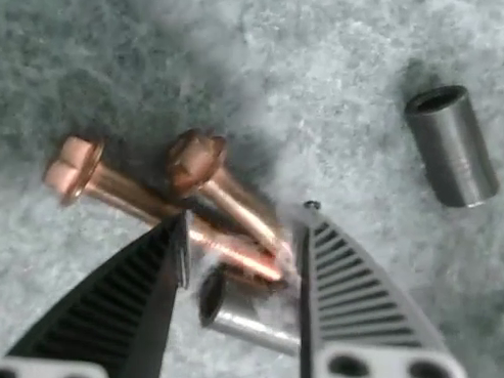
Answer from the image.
Operator: The gripper is over the dark sleeve seen at (452, 148) and must go to the pale sleeve seen at (241, 316). Which way across the image should it move, left or right?
Robot: Left
Operator: Put a dot at the midpoint of the pale sleeve seen at (241, 316) and the dark sleeve seen at (452, 148): is the dark sleeve seen at (452, 148) to the dot's left or right?
Robot: Right
